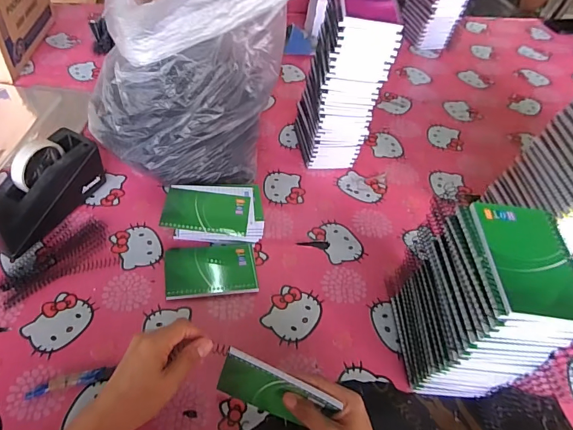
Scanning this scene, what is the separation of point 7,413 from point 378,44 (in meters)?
0.68

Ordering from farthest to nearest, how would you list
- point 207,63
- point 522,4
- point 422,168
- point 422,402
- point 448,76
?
point 522,4
point 448,76
point 422,168
point 207,63
point 422,402

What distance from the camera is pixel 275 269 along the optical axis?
626 millimetres

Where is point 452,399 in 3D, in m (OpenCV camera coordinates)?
(0.211, 0.240, 0.557)

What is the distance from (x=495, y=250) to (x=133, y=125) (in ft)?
1.70

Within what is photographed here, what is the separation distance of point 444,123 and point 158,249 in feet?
2.31

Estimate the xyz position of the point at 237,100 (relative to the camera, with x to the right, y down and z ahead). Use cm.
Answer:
(-8.6, -19.2, 67.3)

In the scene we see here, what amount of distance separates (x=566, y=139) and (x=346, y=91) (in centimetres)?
30.5

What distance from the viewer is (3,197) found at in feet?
1.76

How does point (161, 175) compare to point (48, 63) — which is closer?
point (161, 175)

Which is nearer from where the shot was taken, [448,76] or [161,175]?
[161,175]

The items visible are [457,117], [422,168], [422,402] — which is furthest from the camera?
[457,117]

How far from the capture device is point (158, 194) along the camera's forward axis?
2.251 ft

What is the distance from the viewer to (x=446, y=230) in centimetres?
48.3

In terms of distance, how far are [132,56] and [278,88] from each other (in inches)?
17.26

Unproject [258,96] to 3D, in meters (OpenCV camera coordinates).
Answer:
(-0.054, -0.208, 0.705)

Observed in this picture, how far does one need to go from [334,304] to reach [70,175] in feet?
1.47

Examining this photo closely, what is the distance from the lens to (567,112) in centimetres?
60.8

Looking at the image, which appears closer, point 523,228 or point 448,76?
point 523,228

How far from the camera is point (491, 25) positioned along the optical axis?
1.37 metres

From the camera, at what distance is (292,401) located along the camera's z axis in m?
0.44

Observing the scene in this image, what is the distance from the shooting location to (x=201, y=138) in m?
0.65

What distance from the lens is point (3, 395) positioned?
44.4 centimetres
